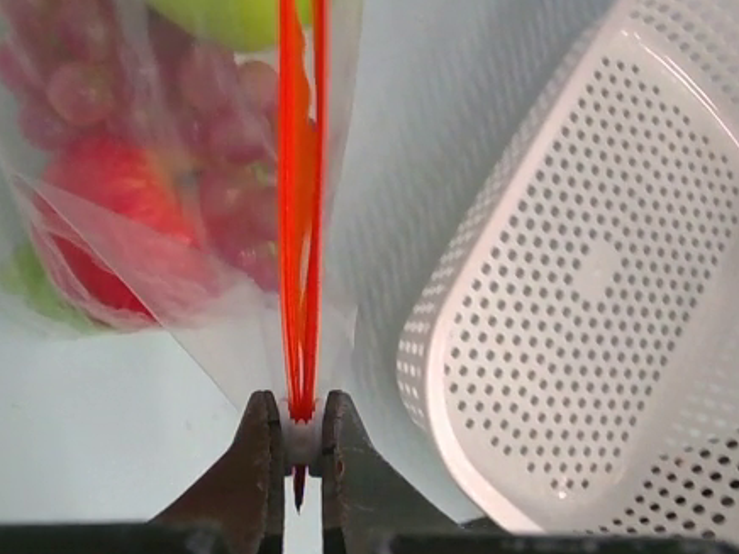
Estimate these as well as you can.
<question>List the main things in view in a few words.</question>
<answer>Gripper, red-orange strap, bag of fruit, white basket</answer>
<question>I'd like the distance from the camera to the red fruit at [114, 195]. Tell me briefly.</question>
<answer>24.6 centimetres from the camera.</answer>
<question>So how far away from us is point [405, 426] in this picture? Tell me briefly.</question>
<answer>Estimated at 38.2 centimetres.</answer>
<question>Point [561, 327] further away than point [436, 409]? Answer yes or no.</question>
<answer>Yes.</answer>
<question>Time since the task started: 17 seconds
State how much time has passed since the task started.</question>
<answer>17 seconds have passed since the task started.</answer>
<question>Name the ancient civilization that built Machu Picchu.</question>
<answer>Machu Picchu was built by the Inca civilization.</answer>
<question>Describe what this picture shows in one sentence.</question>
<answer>A gripper holds a bright red-orange strap above a pale surface, with a clear bag of colorful fruit on the left and a white perforated basket on the right.</answer>
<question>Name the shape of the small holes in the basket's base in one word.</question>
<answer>Round</answer>
